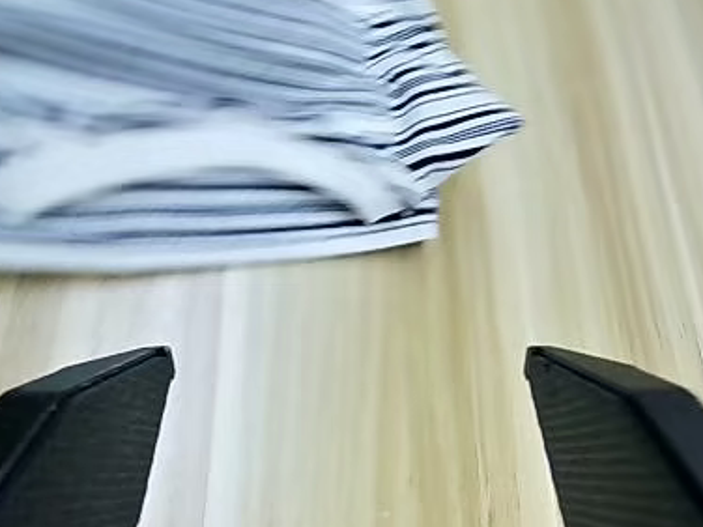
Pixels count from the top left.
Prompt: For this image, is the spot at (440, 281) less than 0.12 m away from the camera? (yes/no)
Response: no

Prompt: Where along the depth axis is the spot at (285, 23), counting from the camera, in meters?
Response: Looks like 0.253 m.

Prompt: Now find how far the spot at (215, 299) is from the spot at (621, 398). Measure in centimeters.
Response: They're about 14.0 cm apart.

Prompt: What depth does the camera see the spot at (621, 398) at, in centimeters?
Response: I'd estimate 6.9 cm.

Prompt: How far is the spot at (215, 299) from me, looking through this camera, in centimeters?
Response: The depth is 18.6 cm.

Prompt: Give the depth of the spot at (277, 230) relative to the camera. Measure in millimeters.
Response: Depth: 206 mm.

